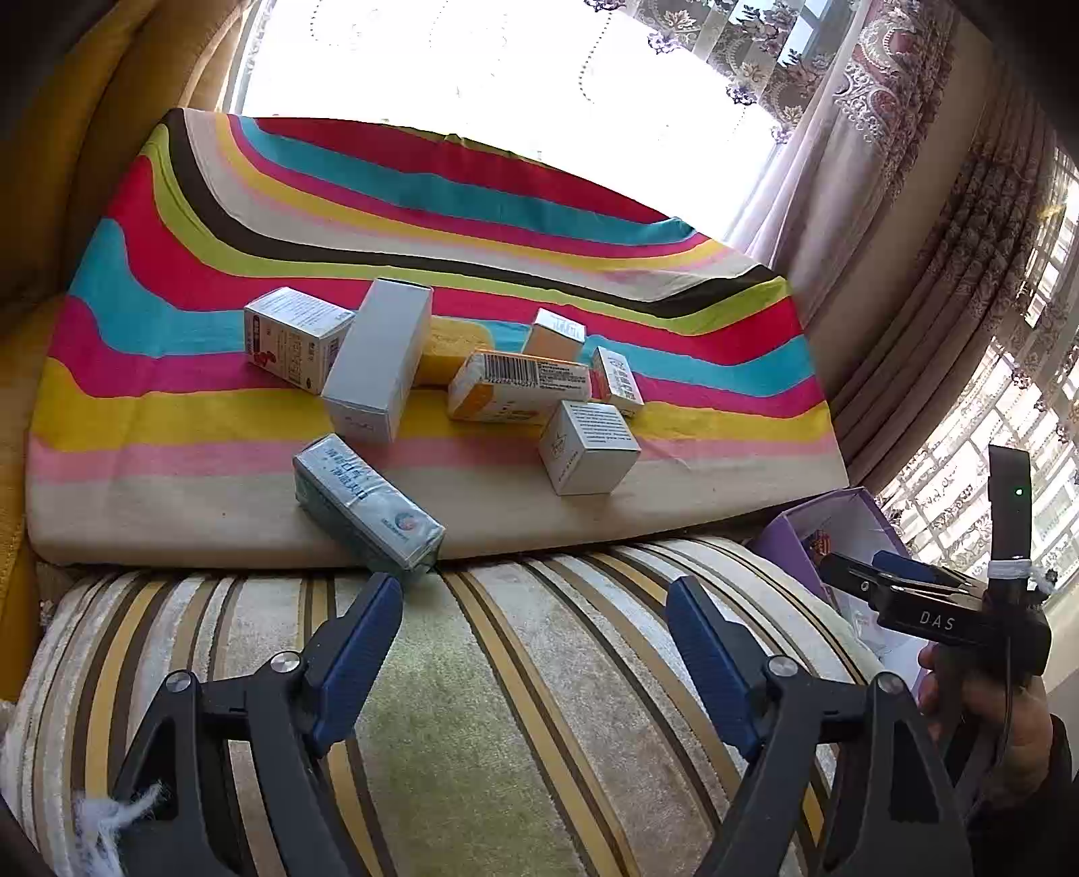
Please tell me the depth of the rainbow-striped board located at 201,486 as seen from the camera.
6.1 in

Ranking the striped sofa cushion located at 512,708 and the teal-and-silver carton located at 367,506 by distance from the camera, which comes out farther?
the teal-and-silver carton

What is the true 3D distance from the orange-and-white carton located at 519,388 to the white cube box located at 589,446?
1.9 in

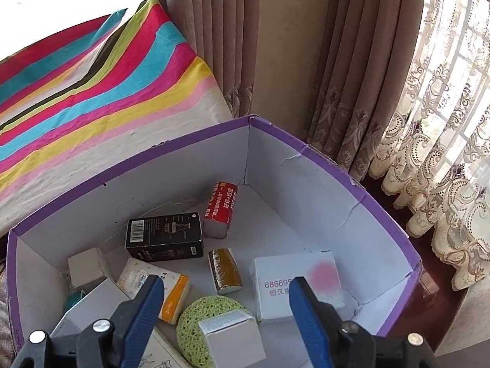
Please tell me the depth of the round green sponge located at 190,332 as seen from the camera.
8.3 in

Ranking the small grey-white cube box located at 233,342 and the red packet located at 222,207 by distance from the camera, which comes out farther?
the red packet

What is the true 3D distance from the round green sponge located at 190,332 to the red packet located at 222,207?
5.4 in

